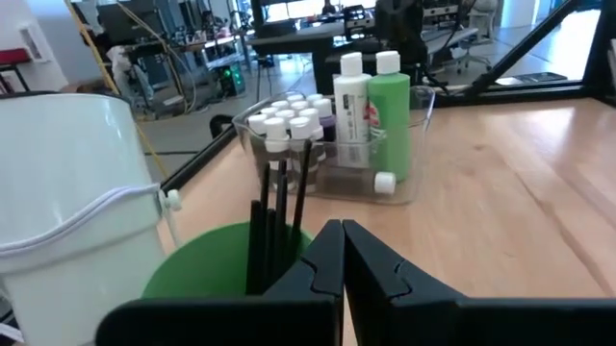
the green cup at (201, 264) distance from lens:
17.5 cm
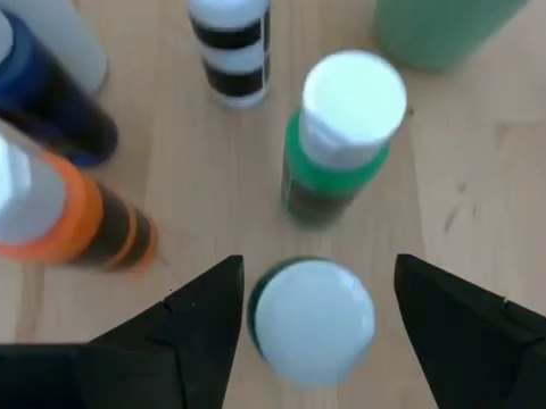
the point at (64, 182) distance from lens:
10.8 cm
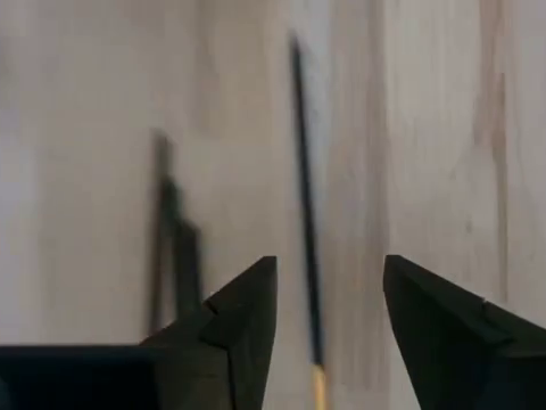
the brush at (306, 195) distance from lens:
14.7 cm
